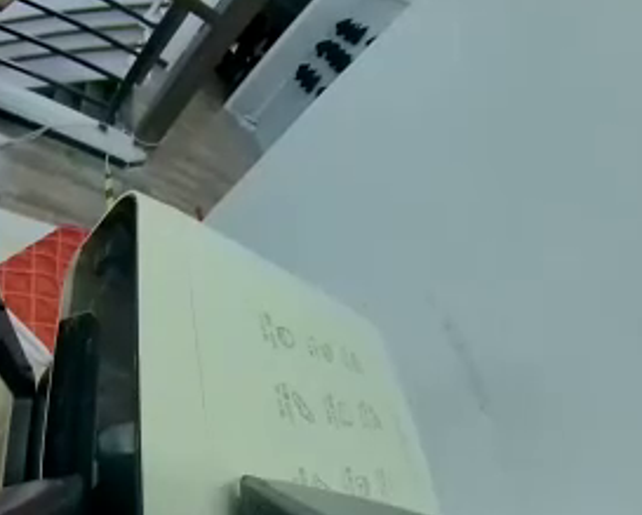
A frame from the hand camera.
- Judging from the image, how far is the surface at column 31, row 304 from the surface at column 114, row 172?
- roughly 72.5 inches
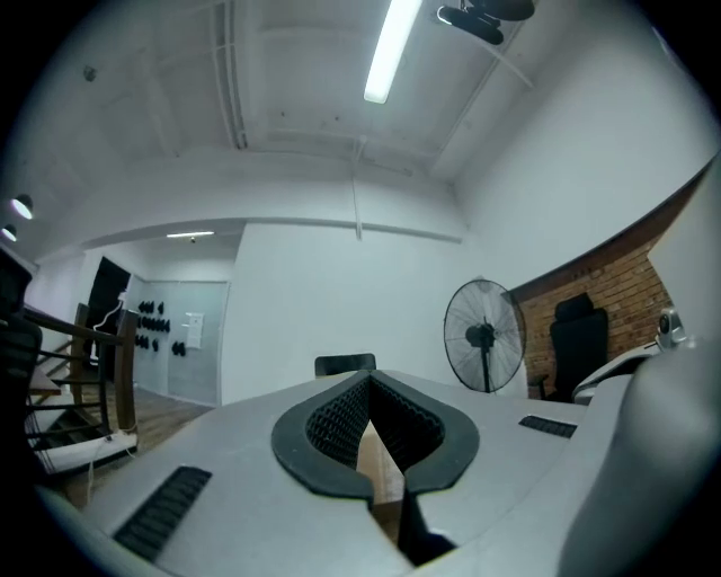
- Judging from the image, how far is the surface at column 335, row 290 from the surface at column 328, row 314?
- roughly 7.6 inches
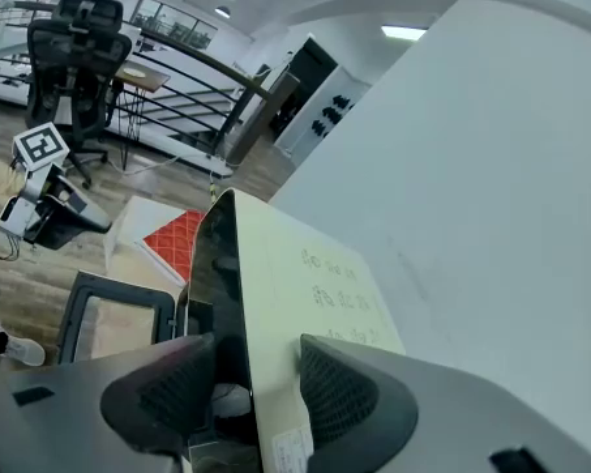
- Judging from the image, how far is the surface at column 111, row 97 from the surface at column 257, row 225?
- roughly 82.2 inches
